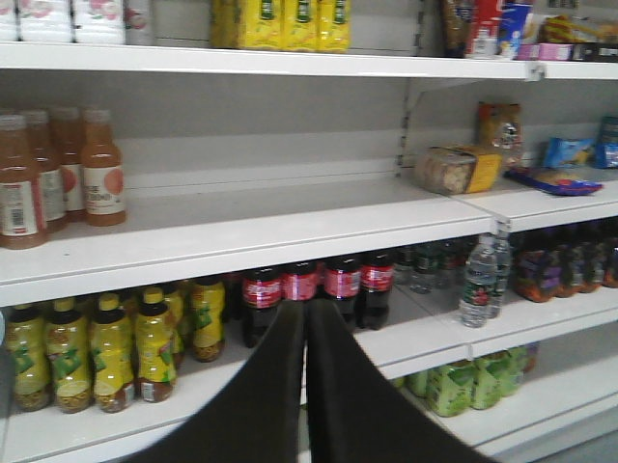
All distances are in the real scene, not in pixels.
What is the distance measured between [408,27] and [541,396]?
100.3cm

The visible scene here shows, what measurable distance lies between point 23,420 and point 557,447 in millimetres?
1279

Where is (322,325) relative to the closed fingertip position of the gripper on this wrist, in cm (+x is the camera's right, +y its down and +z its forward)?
(0.3, -0.7, -1.9)

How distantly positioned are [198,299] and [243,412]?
86.5 centimetres

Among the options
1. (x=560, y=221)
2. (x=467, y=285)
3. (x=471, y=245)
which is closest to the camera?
(x=560, y=221)

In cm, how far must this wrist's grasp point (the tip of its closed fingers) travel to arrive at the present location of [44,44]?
56.5

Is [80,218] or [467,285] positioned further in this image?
[467,285]

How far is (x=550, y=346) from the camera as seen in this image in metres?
1.50

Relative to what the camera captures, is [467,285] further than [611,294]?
No

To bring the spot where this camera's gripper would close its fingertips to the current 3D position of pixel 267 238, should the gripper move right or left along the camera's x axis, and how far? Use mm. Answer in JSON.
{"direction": "left", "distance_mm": 67}

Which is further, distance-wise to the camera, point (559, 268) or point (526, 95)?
point (526, 95)

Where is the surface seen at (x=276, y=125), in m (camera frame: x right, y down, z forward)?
(-0.068, -0.206, 1.081)

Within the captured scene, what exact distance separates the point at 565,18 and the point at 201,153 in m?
0.92

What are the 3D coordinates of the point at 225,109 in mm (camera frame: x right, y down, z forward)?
(-173, -229, 1023)

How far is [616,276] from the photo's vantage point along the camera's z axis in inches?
53.16

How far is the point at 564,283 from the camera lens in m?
1.28

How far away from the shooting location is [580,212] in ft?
3.45

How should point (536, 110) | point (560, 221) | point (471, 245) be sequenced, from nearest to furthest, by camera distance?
1. point (560, 221)
2. point (471, 245)
3. point (536, 110)

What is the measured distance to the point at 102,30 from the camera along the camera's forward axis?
641mm

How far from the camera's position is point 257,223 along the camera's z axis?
2.894 ft

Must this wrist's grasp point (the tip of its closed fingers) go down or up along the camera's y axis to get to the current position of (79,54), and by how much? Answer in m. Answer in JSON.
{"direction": "up", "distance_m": 0.220}

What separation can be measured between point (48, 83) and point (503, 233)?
92.1 cm

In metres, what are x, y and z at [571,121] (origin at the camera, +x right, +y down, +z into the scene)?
(0.802, -0.293, 1.470)

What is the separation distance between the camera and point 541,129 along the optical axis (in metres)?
1.43

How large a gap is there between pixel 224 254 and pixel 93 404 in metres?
0.36

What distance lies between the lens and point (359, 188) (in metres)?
1.13

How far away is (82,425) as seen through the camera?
784 mm
